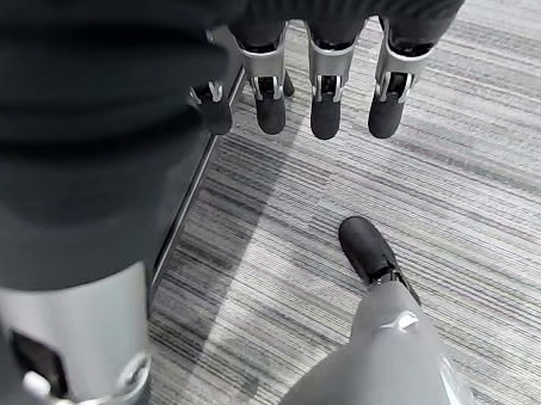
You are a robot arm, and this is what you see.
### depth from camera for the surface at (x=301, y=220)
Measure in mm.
617 mm

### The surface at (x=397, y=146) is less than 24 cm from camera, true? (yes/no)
No

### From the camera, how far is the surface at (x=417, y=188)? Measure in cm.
57.0 cm

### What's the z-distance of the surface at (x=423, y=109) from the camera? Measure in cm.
58.5 cm

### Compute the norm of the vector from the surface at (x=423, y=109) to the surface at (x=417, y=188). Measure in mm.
125 mm

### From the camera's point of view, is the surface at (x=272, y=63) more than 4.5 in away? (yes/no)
Yes

